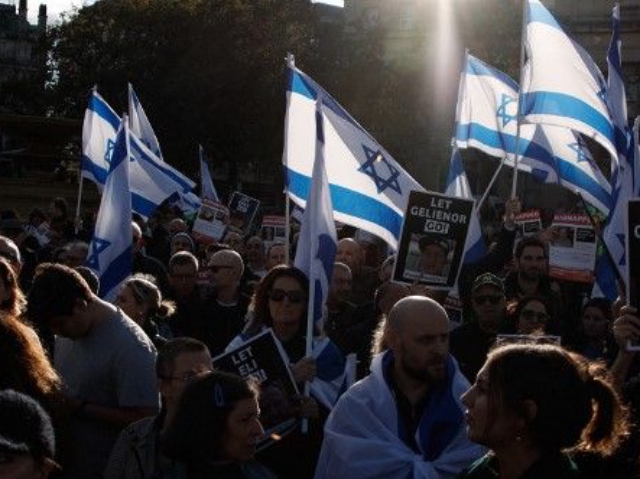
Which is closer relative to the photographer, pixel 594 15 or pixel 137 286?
pixel 137 286

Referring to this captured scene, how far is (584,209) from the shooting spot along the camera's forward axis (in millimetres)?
13556

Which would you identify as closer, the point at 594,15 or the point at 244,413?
the point at 244,413

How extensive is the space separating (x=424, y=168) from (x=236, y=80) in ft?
27.3

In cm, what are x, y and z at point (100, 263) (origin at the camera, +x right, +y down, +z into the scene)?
(-181, 20, 843)

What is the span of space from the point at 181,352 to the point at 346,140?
4072 mm

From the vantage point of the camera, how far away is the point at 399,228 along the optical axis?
8.14 metres

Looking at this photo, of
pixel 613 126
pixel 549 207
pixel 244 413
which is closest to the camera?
pixel 244 413

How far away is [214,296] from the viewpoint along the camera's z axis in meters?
7.92

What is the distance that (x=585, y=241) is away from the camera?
9810 mm

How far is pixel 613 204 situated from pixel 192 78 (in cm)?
3429

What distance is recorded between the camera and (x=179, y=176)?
12.5m

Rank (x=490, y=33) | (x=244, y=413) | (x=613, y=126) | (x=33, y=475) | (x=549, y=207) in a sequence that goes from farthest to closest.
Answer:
1. (x=549, y=207)
2. (x=490, y=33)
3. (x=613, y=126)
4. (x=244, y=413)
5. (x=33, y=475)

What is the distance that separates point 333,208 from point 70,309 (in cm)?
343

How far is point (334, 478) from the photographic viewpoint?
386cm

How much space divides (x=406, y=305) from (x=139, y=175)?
8.02 m

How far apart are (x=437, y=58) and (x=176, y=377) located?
37277 mm

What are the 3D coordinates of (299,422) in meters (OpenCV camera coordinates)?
(-0.10, 0.87, 4.82)

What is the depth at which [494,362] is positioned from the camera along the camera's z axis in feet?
9.93

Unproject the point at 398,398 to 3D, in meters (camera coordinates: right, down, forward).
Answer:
(0.31, 0.63, 3.98)

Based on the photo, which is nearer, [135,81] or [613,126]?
[613,126]

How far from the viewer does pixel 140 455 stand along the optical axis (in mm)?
3744

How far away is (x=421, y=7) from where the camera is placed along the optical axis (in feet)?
146
